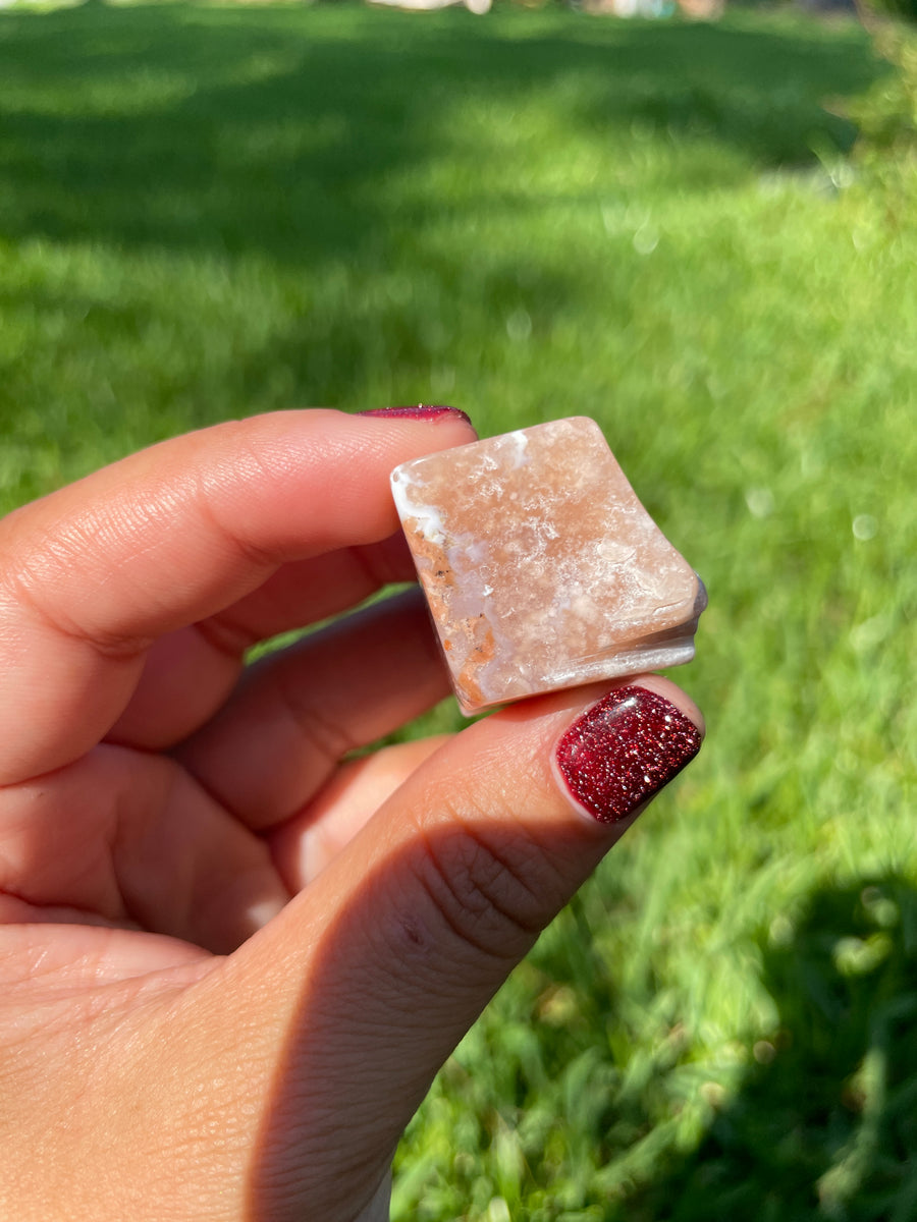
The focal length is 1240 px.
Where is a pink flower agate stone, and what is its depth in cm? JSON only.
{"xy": [543, 563], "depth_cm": 11.5}
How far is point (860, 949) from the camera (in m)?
0.141
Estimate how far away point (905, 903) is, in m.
0.142
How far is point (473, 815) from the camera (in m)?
0.106
